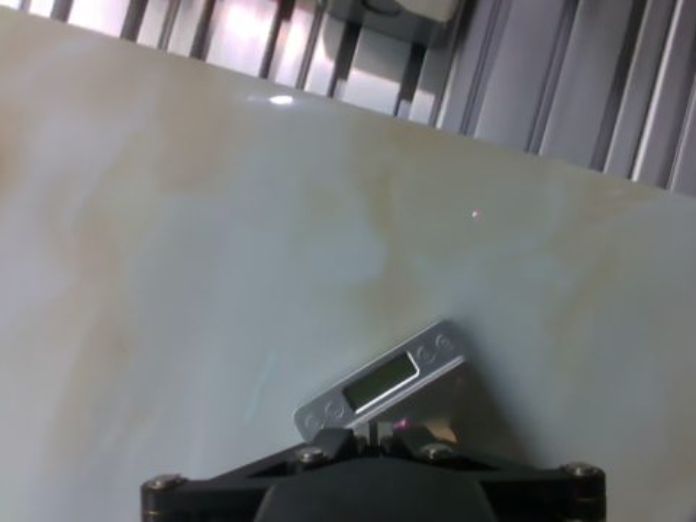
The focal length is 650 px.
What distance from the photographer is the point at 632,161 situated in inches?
14.83

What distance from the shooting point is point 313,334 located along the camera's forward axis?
14.75 inches

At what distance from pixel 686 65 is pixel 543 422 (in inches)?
8.89

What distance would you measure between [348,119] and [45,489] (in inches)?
10.45

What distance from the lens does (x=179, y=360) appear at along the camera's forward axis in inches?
14.75

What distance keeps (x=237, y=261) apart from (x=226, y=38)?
128 mm

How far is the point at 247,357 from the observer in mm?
375

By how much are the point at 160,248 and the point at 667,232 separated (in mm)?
292

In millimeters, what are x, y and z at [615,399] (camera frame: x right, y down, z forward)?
(155, 80, 374)

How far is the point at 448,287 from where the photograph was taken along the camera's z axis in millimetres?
375

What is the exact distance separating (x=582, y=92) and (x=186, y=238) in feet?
0.80

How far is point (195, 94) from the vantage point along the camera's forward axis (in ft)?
1.23

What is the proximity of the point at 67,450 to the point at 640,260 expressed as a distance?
1.121ft

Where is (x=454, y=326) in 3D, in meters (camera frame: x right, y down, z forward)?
(0.060, 0.037, 0.364)

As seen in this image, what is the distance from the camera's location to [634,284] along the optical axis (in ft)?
1.23

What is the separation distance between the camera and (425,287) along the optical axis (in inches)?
14.76

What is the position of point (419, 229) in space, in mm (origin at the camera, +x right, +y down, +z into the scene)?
(41, -18, 375)

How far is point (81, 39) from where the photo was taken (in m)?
0.38
